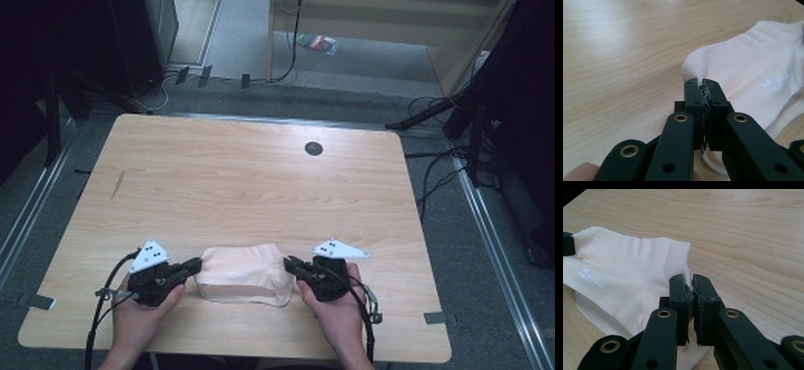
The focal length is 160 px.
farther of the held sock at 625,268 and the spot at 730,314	the held sock at 625,268
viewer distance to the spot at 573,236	0.18 meters
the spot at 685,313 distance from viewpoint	0.07 meters
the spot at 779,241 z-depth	0.18 meters
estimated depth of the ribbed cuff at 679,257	0.10 meters
